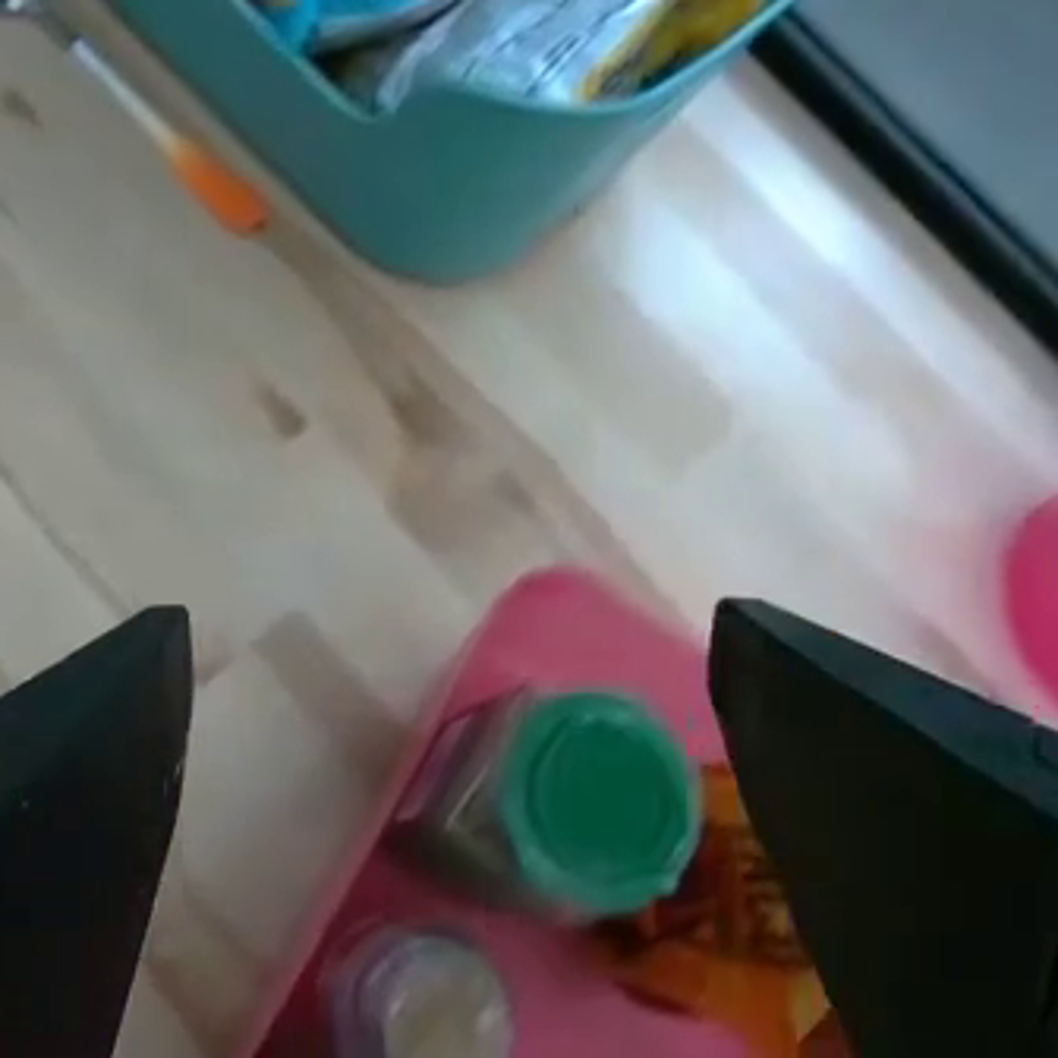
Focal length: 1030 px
Before I pick it up, is the green-lidded jar at (x=549, y=810) wider than 1.1 inches? Write 1 for yes and 0 for no.
Answer: 1
How far into the scene is the green-lidded jar at (x=549, y=810), counting from the camera?
Answer: 8.1 inches
